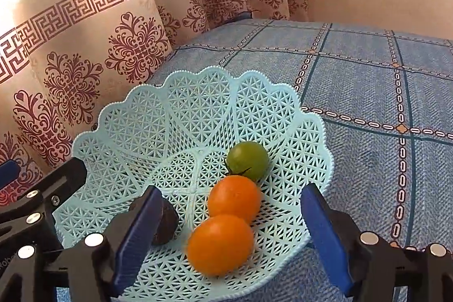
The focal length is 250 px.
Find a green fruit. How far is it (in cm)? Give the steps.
Location: (246, 158)
Edge pixels: (228, 153), (268, 165)
Size in the image = √((268 - 228)² + (165 - 153)²) = 42 px
Physical size ≈ 3.3 cm
Distance = focal length × physical size / size in the image = 250 × 3.3 / 42 = 19.6 cm
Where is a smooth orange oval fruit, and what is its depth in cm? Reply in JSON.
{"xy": [221, 244], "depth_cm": 13.5}
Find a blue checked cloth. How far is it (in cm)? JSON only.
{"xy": [418, 113], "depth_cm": 22.3}
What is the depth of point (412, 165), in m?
0.18
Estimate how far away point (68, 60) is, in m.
0.35
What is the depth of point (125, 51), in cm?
39.5
